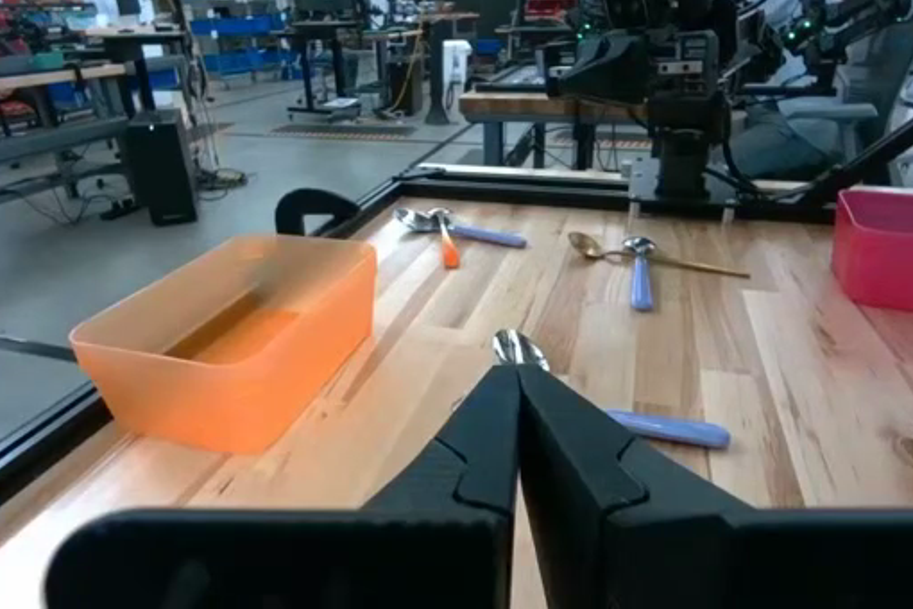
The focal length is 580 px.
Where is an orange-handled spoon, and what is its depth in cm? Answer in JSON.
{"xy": [437, 214], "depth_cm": 69.1}
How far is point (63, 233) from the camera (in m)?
3.27
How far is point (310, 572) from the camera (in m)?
0.04
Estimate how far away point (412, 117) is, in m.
5.46
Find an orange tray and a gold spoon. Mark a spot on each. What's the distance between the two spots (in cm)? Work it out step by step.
Orange tray: at (222, 341), depth ≈ 45.0 cm
Gold spoon: at (584, 242), depth ≈ 60.1 cm
Gap across the image ≈ 32.4 cm
Depth gap = 60.1 - 45.0 = 15.1 cm
Straight-line distance = √(gap across the image² + depth gap²) = √(32.4² + 15.1²) = 35.7 cm
